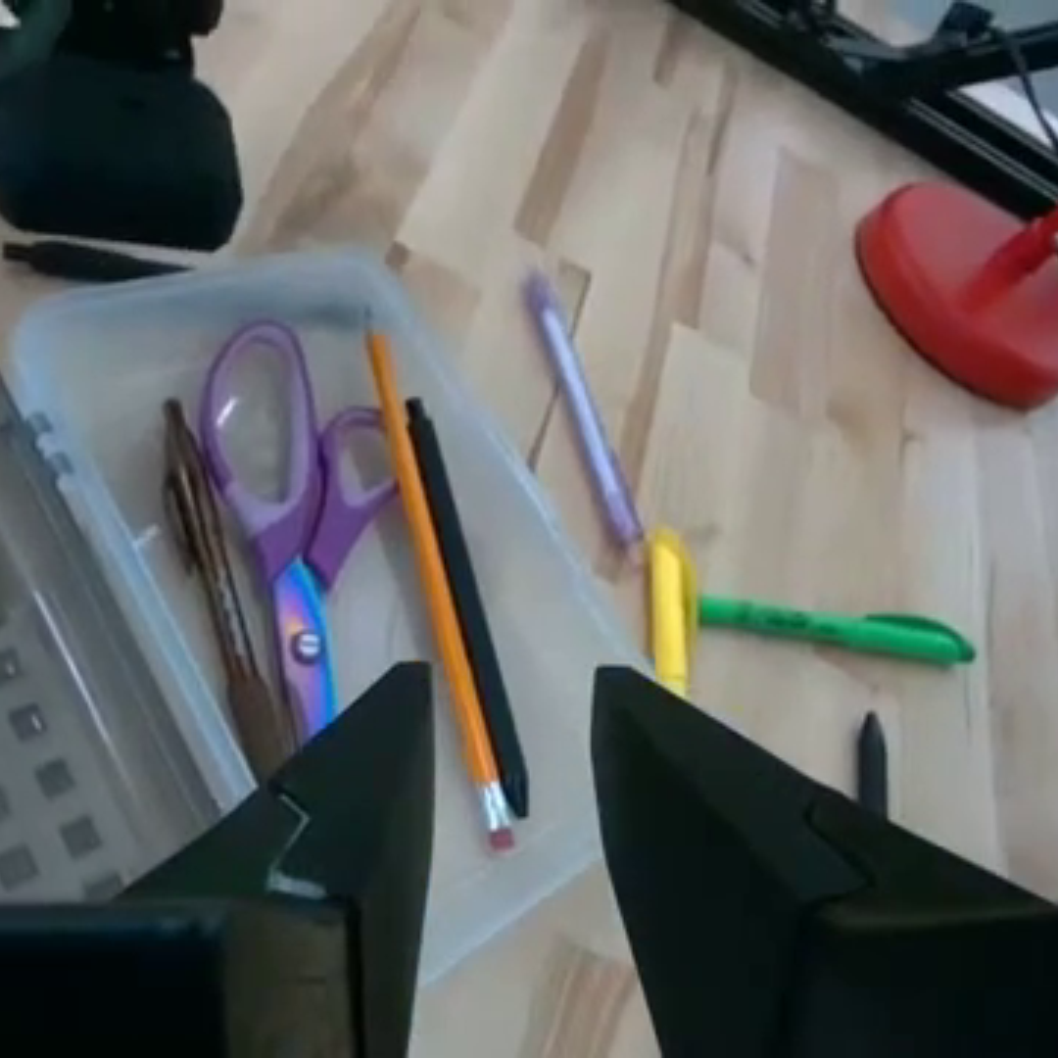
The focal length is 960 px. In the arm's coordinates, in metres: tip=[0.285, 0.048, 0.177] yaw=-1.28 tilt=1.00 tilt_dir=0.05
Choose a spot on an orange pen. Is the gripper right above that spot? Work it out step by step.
Orange pen: pixel (474, 747)
Where the gripper would land: (232, 974)
Offset right in the image ≈ 0.065 m
Offset up in the image ≈ 0.067 m
Image right, in the arm's axes = (cos(yaw), sin(yaw)) = (cos(-1.28), sin(-1.28)) = (0.287, -0.958)
Image up, in the arm's axes = (-sin(yaw), cos(yaw)) = (0.958, 0.287)
Move = offset right · image right + offset up · image up = 0.065 · (0.287, -0.958) + 0.067 · (0.958, 0.287) = (0.083, -0.043) m
New position = tip + move = (0.285, 0.048) + (0.083, -0.043) = (0.368, 0.005) m
Distance to move = √(0.083² + (-0.043)²) = 0.093 m
Lined up (within 0.02 m)? 0.093 ≥ 0.02, so no
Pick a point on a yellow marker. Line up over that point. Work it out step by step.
Yellow marker: pixel (671, 571)
Where the gripper would land: (232, 974)
Offset right in the image ≈ 0.144 m
Offset up in the image ≈ 0.146 m
Image right, in the arm's axes = (cos(yaw), sin(yaw)) = (cos(-1.28), sin(-1.28)) = (0.287, -0.958)
Image up, in the arm's axes = (-sin(yaw), cos(yaw)) = (0.958, 0.287)
Move = offset right · image right + offset up · image up = 0.144 · (0.287, -0.958) + 0.146 · (0.958, 0.287) = (0.181, -0.096) m
New position = tip + move = (0.285, 0.048) + (0.181, -0.096) = (0.466, -0.048) m
Distance to move = √(0.181² + (-0.096)²) = 0.205 m
Lined up already (within 0.02 m)? 0.205 ≥ 0.02, so no
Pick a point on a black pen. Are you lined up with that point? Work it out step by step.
Black pen: pixel (456, 556)
Where the gripper would land: (232, 974)
Offset right in the image ≈ 0.057 m
Offset up in the image ≈ 0.130 m
Image right, in the arm's axes = (cos(yaw), sin(yaw)) = (cos(-1.28), sin(-1.28)) = (0.287, -0.958)
Image up, in the arm's axes = (-sin(yaw), cos(yaw)) = (0.958, 0.287)
Move = offset right · image right + offset up · image up = 0.057 · (0.287, -0.958) + 0.130 · (0.958, 0.287) = (0.141, -0.017) m
New position = tip + move = (0.285, 0.048) + (0.141, -0.017) = (0.426, 0.031) m
Distance to move = √(0.141² + (-0.017)²) = 0.142 m
Lined up (within 0.02 m)? 0.142 ≥ 0.02, so no
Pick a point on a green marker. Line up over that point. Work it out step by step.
Green marker: pixel (880, 633)
Where the gripper would land: (232, 974)
Offset right in the image ≈ 0.242 m
Offset up in the image ≈ 0.140 m
Image right, in the arm's axes = (cos(yaw), sin(yaw)) = (cos(-1.28), sin(-1.28)) = (0.287, -0.958)
Image up, in the arm's axes = (-sin(yaw), cos(yaw)) = (0.958, 0.287)
Move = offset right · image right + offset up · image up = 0.242 · (0.287, -0.958) + 0.140 · (0.958, 0.287) = (0.204, -0.192) m
New position = tip + move = (0.285, 0.048) + (0.204, -0.192) = (0.489, -0.144) m
Distance to move = √(0.204² + (-0.192)²) = 0.280 m
Lined up already (within 0.02 m)? 0.280 ≥ 0.02, so no
